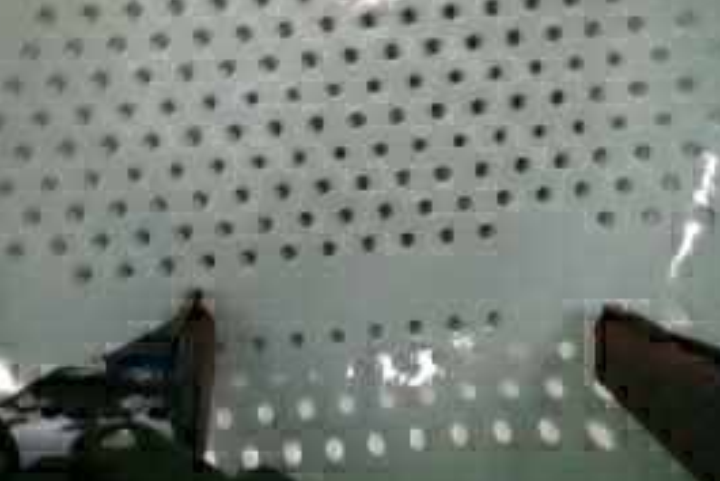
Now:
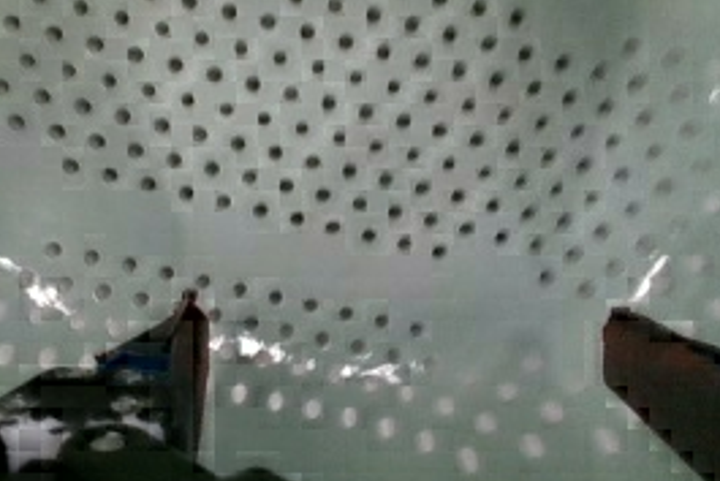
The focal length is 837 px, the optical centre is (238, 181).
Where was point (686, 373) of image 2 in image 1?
on the gripper
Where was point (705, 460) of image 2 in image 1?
on the gripper
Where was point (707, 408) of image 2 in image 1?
on the gripper
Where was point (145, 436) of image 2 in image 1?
on the gripper
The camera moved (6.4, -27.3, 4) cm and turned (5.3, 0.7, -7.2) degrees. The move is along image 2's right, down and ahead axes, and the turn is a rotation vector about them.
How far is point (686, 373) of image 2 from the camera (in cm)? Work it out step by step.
Match in image 1: it moves with the camera, so can't triangulate
Depth by eye ≈ 14.2 cm
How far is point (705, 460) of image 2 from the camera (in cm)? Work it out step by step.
Match in image 1: it moves with the camera, so can't triangulate
Depth by eye ≈ 13.7 cm
